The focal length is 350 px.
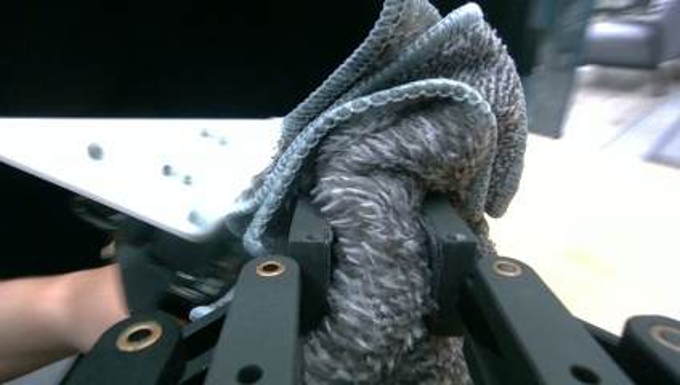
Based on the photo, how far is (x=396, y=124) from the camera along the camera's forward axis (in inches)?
3.36

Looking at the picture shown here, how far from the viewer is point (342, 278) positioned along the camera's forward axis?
0.247 ft

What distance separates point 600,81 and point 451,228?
3527 mm

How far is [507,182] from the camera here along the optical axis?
0.359 ft

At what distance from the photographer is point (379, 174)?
3.29 inches

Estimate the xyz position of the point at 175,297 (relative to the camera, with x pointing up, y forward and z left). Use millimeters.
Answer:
(-41, 136, 64)

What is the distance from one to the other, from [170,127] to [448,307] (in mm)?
122

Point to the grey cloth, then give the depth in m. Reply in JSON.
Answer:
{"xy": [401, 161], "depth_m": 0.083}

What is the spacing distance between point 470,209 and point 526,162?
44.9 centimetres

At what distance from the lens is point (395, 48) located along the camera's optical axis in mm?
89

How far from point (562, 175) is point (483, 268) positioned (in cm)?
45.6

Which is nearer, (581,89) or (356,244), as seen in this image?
(356,244)

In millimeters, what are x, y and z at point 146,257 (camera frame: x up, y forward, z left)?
(-25, 133, 74)

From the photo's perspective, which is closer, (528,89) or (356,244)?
(356,244)

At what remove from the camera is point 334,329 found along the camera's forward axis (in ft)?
0.236

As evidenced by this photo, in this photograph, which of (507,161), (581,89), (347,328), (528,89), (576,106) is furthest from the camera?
(581,89)

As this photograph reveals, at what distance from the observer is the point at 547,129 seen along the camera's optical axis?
1727mm

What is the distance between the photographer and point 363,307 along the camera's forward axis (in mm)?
72
